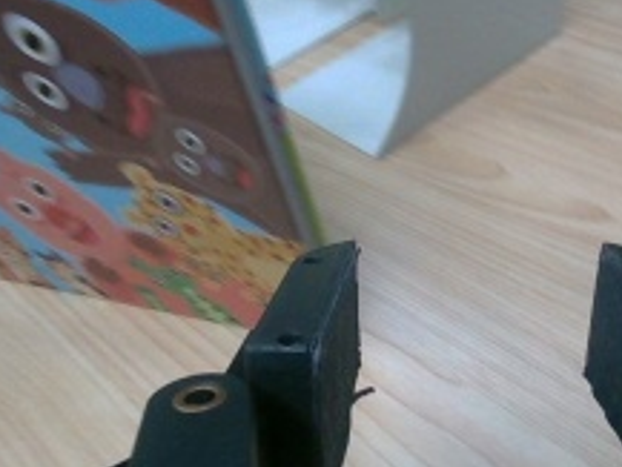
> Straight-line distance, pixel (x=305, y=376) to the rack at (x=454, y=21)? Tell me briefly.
24 cm
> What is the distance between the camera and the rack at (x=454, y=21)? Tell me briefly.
Depth: 27 cm.
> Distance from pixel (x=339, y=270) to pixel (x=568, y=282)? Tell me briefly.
Around 15 cm, point to point.
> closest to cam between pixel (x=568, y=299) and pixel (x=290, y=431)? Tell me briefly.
Pixel (x=290, y=431).
